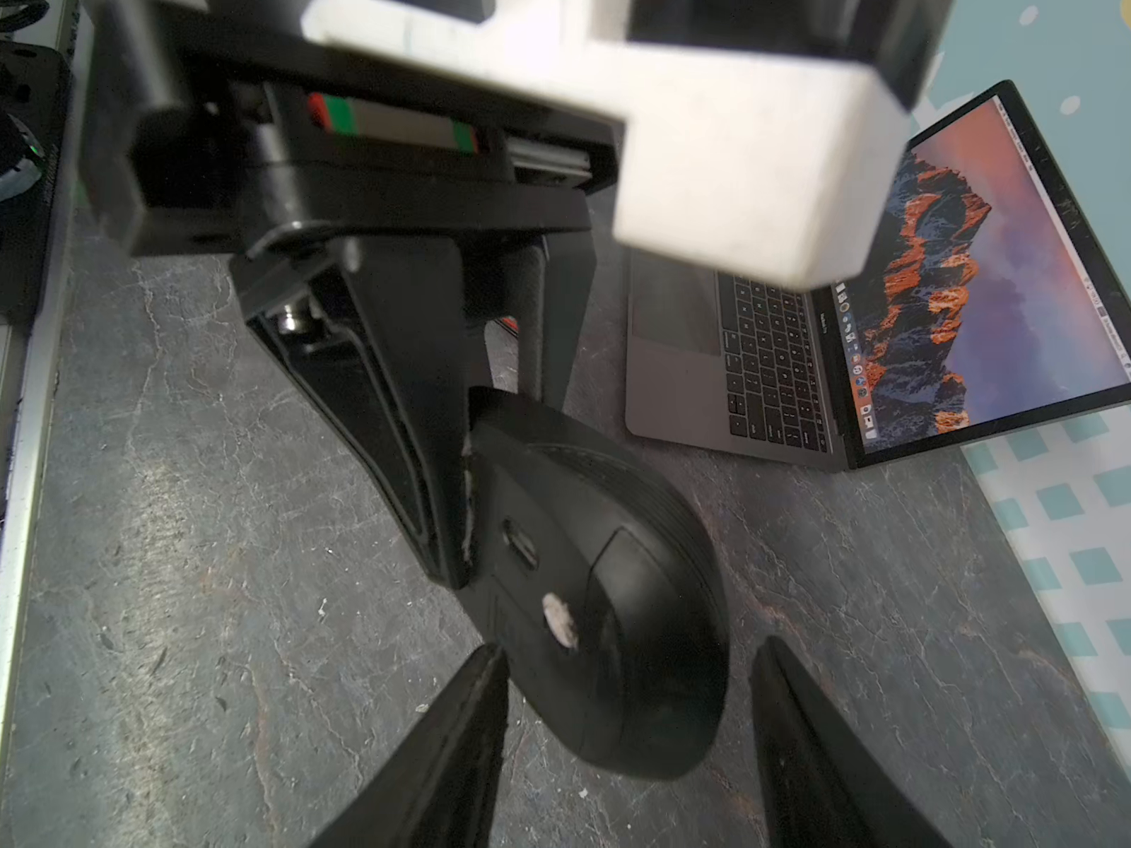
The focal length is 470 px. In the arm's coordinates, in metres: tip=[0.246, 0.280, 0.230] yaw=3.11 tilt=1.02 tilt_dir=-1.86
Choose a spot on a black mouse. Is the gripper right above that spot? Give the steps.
Black mouse: at (623, 588)
Spot straight below the gripper: (631, 681)
Offset right in the image ~ -0.010 m
Offset up in the image ~ 0.013 m
Image right, in the arm's axes = (cos(yaw), sin(yaw)) = (cos(3.11), sin(3.11)) = (-1.000, 0.032)
Image up, in the arm's axes = (-sin(yaw), cos(yaw)) = (-0.032, -1.000)
Move = offset right * image right + offset up * image up = -0.010 * (-1.000, 0.032) + 0.013 * (-0.032, -1.000) = (0.010, -0.013) m
New position = tip + move = (0.246, 0.280) + (0.010, -0.013) = (0.256, 0.267) m
Length of the move = sqrt(0.010**2 + (-0.013)**2) = 0.016 m
Lined up (within 0.02 m)? 0.016 < 0.02, so yes
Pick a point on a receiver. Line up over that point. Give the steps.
Receiver: at (521, 549)
Spot straight below the gripper: (631, 681)
Offset right in the image ~ -0.025 m
Offset up in the image ~ 0.022 m
Image right, in the arm's axes = (cos(yaw), sin(yaw)) = (cos(3.11), sin(3.11)) = (-1.000, 0.032)
Image up, in the arm's axes = (-sin(yaw), cos(yaw)) = (-0.032, -1.000)
Move = offset right * image right + offset up * image up = -0.025 * (-1.000, 0.032) + 0.022 * (-0.032, -1.000) = (0.024, -0.023) m
New position = tip + move = (0.246, 0.280) + (0.024, -0.023) = (0.270, 0.257) m
Length of the move = sqrt(0.024**2 + (-0.023)**2) = 0.033 m
Already lined up (within 0.02 m)? 0.033 >= 0.02, so no
